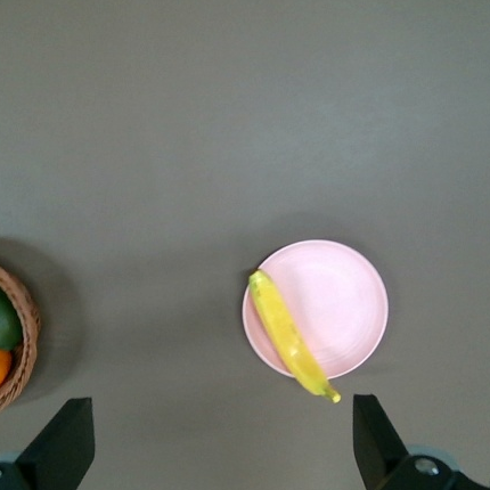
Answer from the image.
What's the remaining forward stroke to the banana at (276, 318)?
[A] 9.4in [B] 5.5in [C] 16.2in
[C] 16.2in
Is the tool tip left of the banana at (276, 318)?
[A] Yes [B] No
[A] Yes
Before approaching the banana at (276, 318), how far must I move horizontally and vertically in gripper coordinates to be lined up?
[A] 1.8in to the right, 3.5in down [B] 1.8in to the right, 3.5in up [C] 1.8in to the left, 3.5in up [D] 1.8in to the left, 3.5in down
[A] 1.8in to the right, 3.5in down
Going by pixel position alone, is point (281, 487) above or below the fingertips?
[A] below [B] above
[A] below
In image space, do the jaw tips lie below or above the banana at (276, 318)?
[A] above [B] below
[B] below
